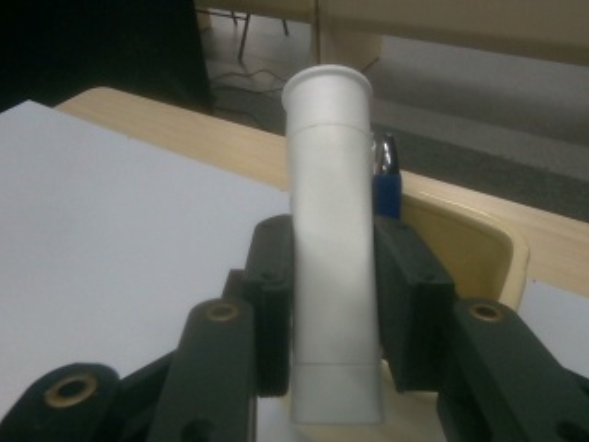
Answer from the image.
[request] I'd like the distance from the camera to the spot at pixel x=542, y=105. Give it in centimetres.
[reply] 175.7 cm.
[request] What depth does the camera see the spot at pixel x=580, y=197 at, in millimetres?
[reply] 1331 mm.
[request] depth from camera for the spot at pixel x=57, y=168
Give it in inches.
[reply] 15.9 in.
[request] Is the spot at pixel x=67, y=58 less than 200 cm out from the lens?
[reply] Yes.
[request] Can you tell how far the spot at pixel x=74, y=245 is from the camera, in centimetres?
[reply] 32.2 cm.
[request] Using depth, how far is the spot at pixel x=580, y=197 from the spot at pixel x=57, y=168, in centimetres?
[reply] 151.6 cm.
